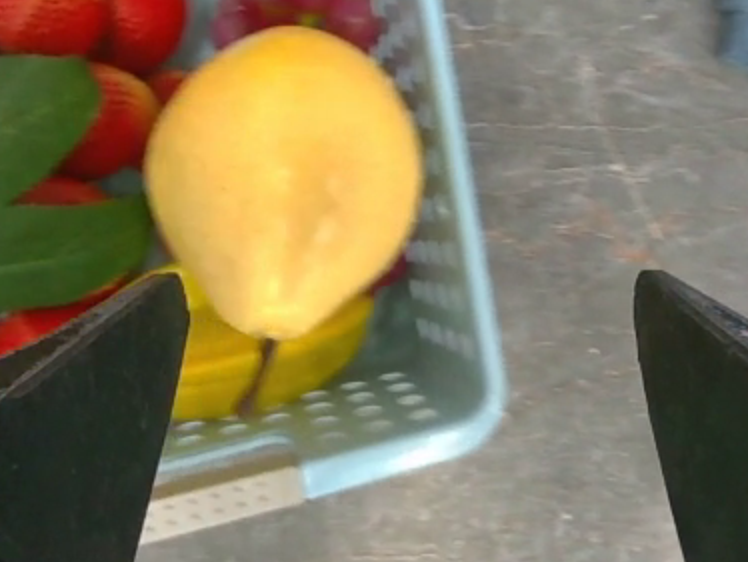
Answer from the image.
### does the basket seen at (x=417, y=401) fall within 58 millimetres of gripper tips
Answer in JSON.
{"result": false}

